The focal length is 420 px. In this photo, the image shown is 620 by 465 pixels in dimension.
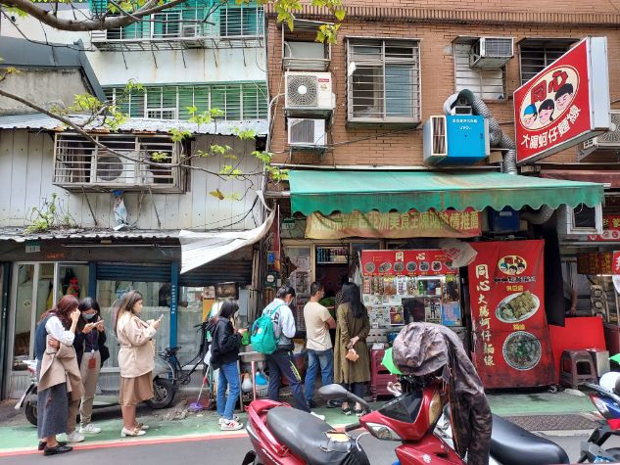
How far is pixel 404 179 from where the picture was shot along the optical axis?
7.37m

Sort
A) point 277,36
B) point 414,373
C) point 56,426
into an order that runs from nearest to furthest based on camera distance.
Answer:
point 414,373 → point 56,426 → point 277,36

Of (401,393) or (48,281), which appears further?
(48,281)

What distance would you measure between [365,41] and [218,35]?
6592mm

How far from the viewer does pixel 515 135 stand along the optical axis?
326 inches

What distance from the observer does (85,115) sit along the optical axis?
1013cm

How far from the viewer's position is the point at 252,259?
8.48m

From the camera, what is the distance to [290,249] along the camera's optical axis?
887 cm

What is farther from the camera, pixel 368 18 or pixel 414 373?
pixel 368 18

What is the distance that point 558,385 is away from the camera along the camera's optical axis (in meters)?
7.65

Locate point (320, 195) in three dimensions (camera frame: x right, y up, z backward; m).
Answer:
(0.15, 0.53, -6.09)

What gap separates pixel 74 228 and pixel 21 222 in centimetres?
116

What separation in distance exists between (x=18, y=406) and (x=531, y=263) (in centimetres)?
841

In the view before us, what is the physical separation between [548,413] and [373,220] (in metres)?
4.00

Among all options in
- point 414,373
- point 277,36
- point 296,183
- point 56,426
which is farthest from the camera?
point 277,36

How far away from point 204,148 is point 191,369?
4.47 m

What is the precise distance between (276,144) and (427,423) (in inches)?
258

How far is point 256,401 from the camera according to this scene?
3990 mm

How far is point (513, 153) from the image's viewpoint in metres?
8.19

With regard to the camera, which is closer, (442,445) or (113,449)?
(442,445)

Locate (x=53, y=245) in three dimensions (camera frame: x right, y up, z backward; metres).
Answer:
(-4.94, -0.25, -8.18)

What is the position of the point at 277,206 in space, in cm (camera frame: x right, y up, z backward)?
(-57, 47, -748)

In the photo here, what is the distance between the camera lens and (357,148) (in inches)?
330
